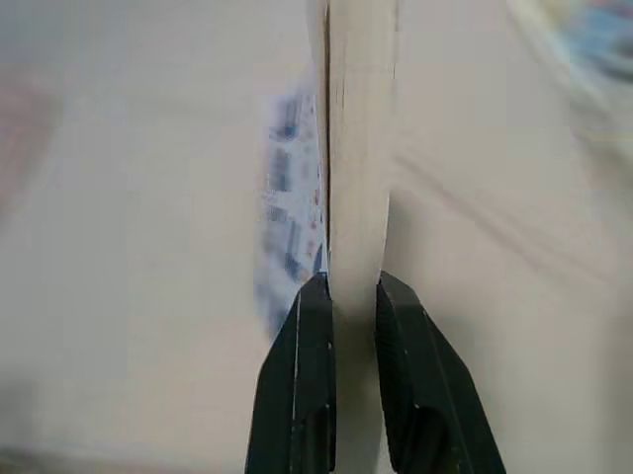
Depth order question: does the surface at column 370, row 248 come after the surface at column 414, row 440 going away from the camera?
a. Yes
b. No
a
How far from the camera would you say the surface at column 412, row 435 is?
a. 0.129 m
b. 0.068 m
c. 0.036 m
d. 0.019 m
b
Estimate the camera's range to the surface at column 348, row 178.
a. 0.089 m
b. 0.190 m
a
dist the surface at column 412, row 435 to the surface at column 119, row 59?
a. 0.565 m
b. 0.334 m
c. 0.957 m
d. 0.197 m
c
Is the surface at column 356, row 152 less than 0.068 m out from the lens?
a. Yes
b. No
b
